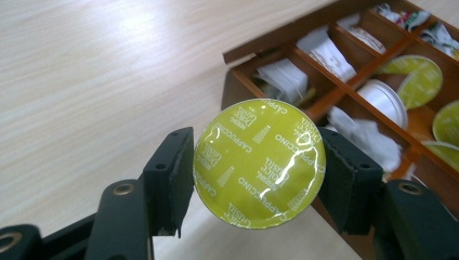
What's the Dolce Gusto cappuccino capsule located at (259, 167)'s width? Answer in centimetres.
around 4.6 cm
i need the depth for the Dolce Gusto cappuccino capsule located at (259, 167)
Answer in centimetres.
around 7.9 cm
